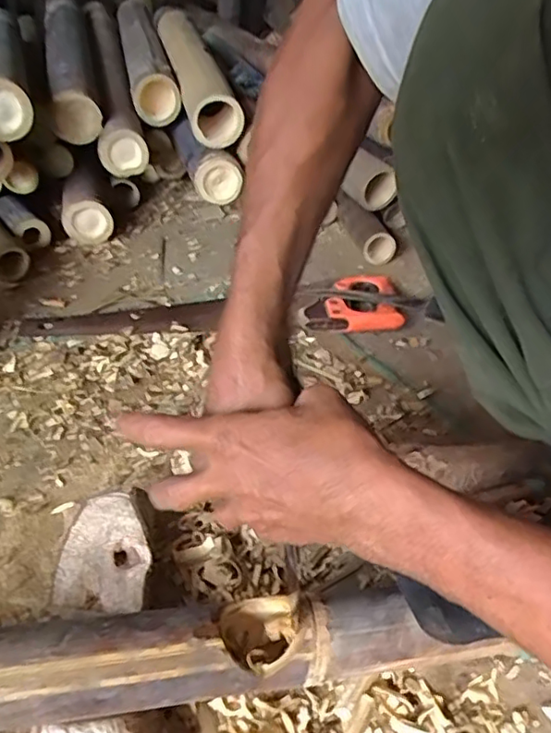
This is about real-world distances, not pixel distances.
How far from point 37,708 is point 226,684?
0.113 meters

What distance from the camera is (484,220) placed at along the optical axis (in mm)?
250

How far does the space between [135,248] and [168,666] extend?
0.703m

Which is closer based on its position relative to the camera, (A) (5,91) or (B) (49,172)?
(A) (5,91)

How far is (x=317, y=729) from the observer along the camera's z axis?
0.431m

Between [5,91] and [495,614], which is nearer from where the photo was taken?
[495,614]

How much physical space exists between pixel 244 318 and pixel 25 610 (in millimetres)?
308

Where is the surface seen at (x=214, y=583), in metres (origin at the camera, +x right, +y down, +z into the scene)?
(-0.051, 0.184, 0.506)

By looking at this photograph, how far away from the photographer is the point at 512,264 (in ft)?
0.850

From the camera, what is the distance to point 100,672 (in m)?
0.363

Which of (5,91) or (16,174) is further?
(16,174)

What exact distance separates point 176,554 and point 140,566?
0.162 feet

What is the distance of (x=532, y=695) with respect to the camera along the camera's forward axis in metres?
0.462

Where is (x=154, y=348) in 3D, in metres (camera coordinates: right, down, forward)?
(-0.149, -0.022, 0.749)

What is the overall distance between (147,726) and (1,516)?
25.6cm

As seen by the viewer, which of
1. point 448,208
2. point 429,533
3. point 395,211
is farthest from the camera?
point 395,211

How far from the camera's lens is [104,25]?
1243 millimetres

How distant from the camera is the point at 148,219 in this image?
1.030 metres

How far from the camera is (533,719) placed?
450mm

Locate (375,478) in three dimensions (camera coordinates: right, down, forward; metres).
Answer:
(0.050, 0.056, 0.301)

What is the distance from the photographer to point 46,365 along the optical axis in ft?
2.320

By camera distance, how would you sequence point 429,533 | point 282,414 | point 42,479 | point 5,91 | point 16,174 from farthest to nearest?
point 16,174, point 5,91, point 42,479, point 282,414, point 429,533
